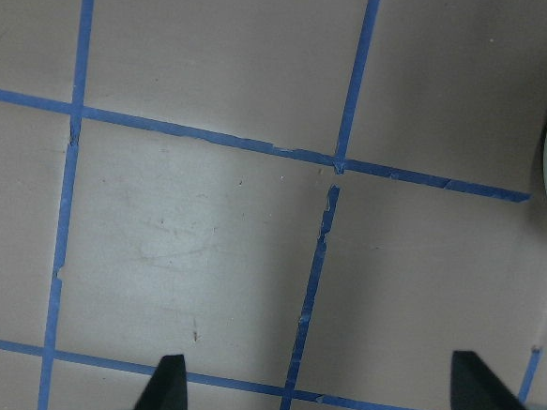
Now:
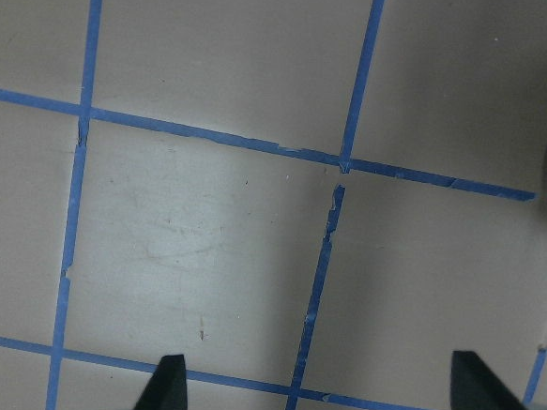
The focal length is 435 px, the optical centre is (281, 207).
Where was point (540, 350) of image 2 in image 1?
[534, 351]
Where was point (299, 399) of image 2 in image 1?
[293, 400]
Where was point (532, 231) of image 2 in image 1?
[526, 232]
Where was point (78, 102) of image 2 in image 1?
[70, 101]
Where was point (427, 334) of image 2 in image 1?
[421, 335]
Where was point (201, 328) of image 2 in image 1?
[194, 329]
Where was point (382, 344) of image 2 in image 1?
[376, 345]
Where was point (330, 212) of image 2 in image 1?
[325, 213]
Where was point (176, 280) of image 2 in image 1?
[169, 280]
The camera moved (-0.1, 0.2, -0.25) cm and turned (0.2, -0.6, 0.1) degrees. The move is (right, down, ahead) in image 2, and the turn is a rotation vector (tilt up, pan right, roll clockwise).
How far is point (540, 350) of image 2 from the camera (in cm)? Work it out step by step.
In image 1: (534, 351)
Lens distortion: small
With the camera's turn undone = (534, 351) rotated by (-0.2, 0.6, -0.1) degrees = (541, 353)
Disparity in y = 353 - 350 = 3 px, too small to triangulate
Depth ≈ 43.7 cm
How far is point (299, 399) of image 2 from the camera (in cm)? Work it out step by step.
In image 1: (293, 400)
Lens distortion: small
With the camera's turn undone = (293, 400) rotated by (-0.2, 0.6, -0.1) degrees = (298, 402)
Disparity in y = 402 - 399 = 3 px, too small to triangulate
Depth ≈ 44.2 cm
